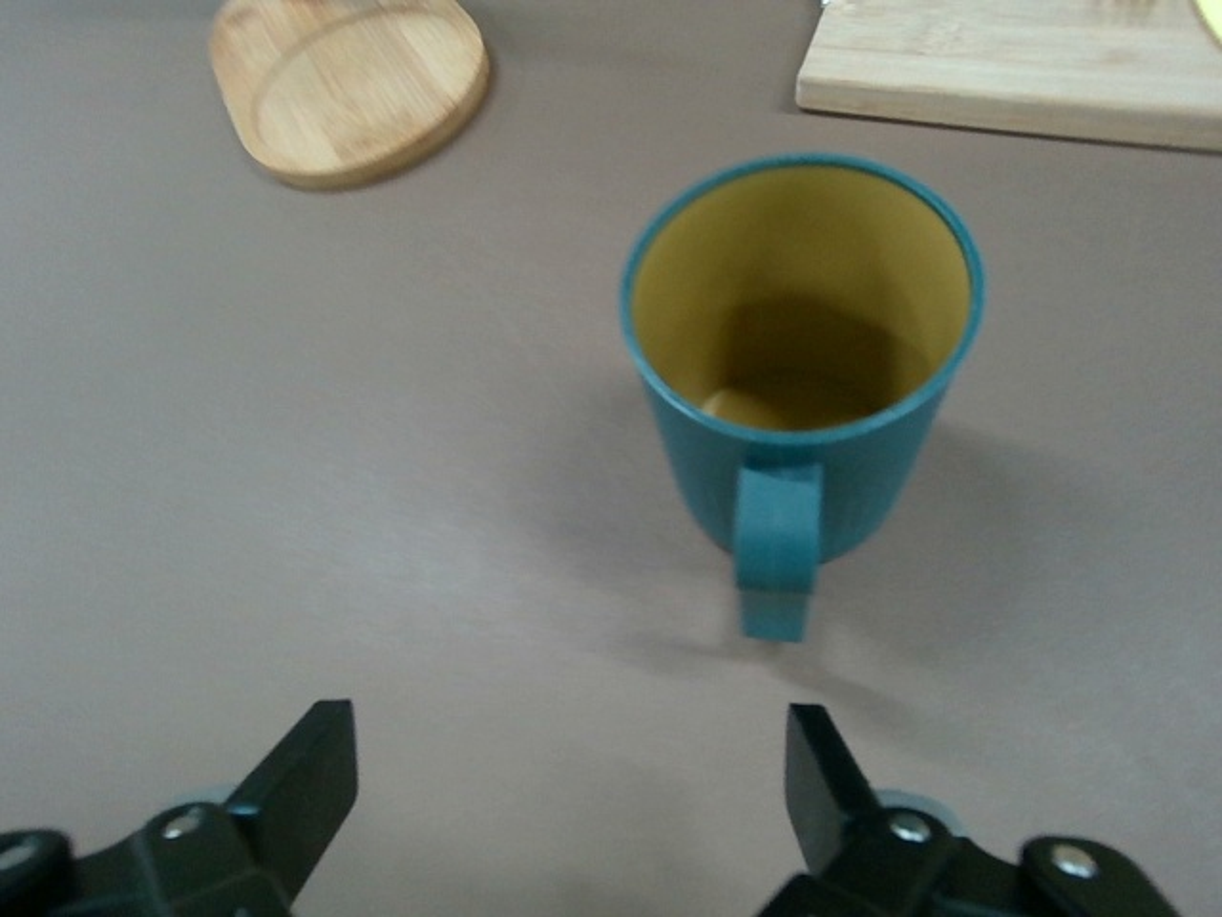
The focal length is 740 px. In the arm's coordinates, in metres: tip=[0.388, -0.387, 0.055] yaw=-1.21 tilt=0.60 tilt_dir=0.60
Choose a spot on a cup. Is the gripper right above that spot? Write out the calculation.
Cup: pixel (804, 291)
Where the gripper would land: (620, 776)
Error right in the picture ≈ 0.068 m
Error up in the picture ≈ 0.130 m
Picture right, in the arm's axes = (cos(yaw), sin(yaw)) = (cos(-1.21), sin(-1.21)) = (0.353, -0.936)
Picture up, in the arm's axes = (-sin(yaw), cos(yaw)) = (0.936, 0.353)
Move = error right · picture right + error up · picture up = 0.068 · (0.353, -0.936) + 0.130 · (0.936, 0.353) = (0.146, -0.018) m
New position = tip + move = (0.388, -0.387) + (0.146, -0.018) = (0.534, -0.405) m
Length of the move = √(0.146² + (-0.018)²) = 0.147 m
Lined up (within 0.02 m)? 0.147 ≥ 0.02, so no
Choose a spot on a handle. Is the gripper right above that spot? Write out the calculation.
Handle: pixel (778, 511)
Where the gripper would land: (620, 776)
Error right in the picture ≈ 0.050 m
Error up in the picture ≈ 0.044 m
Picture right, in the arm's axes = (cos(yaw), sin(yaw)) = (cos(-1.21), sin(-1.21)) = (0.353, -0.936)
Picture up, in the arm's axes = (-sin(yaw), cos(yaw)) = (0.936, 0.353)
Move = error right · picture right + error up · picture up = 0.050 · (0.353, -0.936) + 0.044 · (0.936, 0.353) = (0.059, -0.031) m
New position = tip + move = (0.388, -0.387) + (0.059, -0.031) = (0.447, -0.418) m
Length of the move = √(0.059² + (-0.031)²) = 0.067 m
Lined up (within 0.02 m)? 0.067 ≥ 0.02, so no
